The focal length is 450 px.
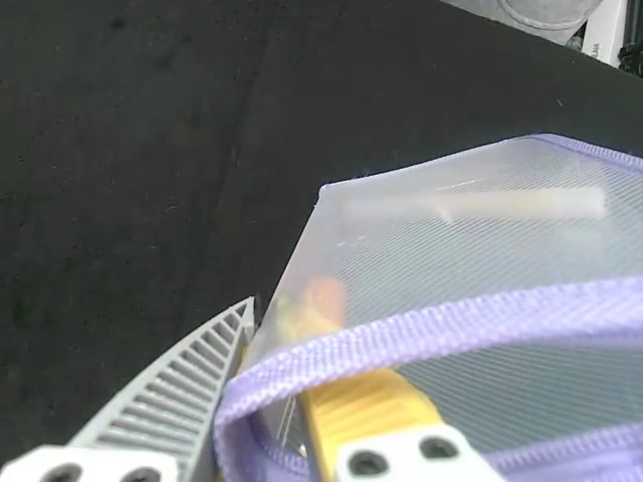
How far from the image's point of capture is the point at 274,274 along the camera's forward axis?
295mm

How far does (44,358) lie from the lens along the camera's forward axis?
0.937 ft

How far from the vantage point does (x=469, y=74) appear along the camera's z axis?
1.048 feet

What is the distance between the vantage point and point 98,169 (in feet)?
1.01

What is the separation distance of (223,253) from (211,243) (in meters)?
0.01

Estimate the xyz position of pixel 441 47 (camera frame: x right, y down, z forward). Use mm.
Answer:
(85, -136, 323)

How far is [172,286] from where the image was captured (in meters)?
0.29

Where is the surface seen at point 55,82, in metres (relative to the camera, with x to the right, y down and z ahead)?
(-0.186, -0.110, 0.319)

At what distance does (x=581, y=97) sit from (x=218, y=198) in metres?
0.26

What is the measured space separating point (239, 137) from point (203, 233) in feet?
0.23

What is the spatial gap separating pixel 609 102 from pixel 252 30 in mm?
256

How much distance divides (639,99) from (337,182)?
22.1 cm

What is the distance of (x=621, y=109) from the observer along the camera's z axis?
0.32 metres

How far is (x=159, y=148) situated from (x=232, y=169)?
0.05 meters

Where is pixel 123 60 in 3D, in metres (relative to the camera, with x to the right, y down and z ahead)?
(-0.140, -0.126, 0.322)

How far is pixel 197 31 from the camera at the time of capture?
327 mm

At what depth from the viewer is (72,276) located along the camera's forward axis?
29.5 cm

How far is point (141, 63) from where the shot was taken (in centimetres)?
32.2
